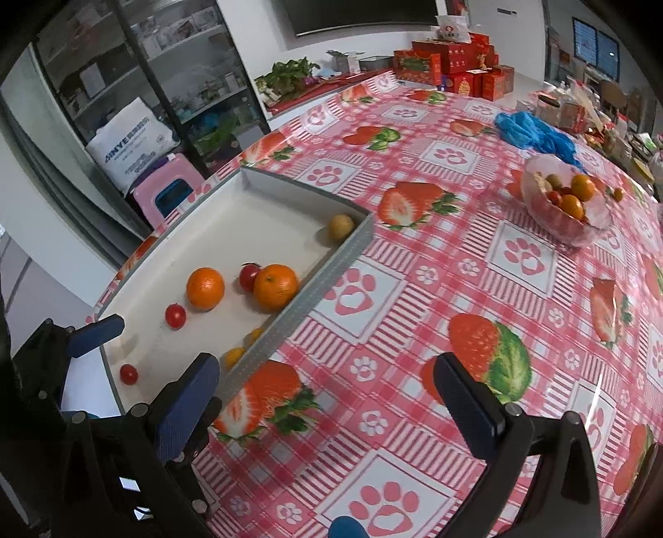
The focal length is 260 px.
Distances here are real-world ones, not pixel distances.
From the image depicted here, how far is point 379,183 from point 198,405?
10.99 inches

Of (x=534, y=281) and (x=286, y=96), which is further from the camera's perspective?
(x=286, y=96)

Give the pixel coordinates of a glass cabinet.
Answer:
(145, 83)

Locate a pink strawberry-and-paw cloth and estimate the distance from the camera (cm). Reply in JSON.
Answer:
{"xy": [414, 414], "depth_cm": 14.9}

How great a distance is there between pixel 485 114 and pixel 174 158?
106.7cm

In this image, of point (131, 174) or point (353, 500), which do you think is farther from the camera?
point (131, 174)

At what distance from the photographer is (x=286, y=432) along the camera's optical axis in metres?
0.16

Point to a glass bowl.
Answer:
(566, 230)

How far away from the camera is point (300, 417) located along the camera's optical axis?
0.543 ft

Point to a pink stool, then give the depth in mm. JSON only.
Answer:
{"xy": [166, 195], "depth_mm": 883}

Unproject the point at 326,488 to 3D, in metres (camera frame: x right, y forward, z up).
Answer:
(0.001, 0.133, -0.141)

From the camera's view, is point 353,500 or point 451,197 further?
point 451,197

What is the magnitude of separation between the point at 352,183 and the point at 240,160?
17.1cm

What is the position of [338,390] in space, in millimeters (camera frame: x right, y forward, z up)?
(10, 170, -77)

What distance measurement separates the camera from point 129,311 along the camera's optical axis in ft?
0.85

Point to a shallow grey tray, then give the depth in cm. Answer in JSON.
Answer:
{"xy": [332, 269], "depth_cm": 19.7}

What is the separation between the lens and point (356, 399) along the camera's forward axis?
164mm

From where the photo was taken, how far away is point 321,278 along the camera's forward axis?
19.1 cm

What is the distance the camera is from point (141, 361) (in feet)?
0.70

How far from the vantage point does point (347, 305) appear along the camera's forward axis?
0.20m

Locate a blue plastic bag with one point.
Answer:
[535, 133]

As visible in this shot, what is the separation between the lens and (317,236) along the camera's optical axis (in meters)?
0.25

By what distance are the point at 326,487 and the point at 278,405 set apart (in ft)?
0.24
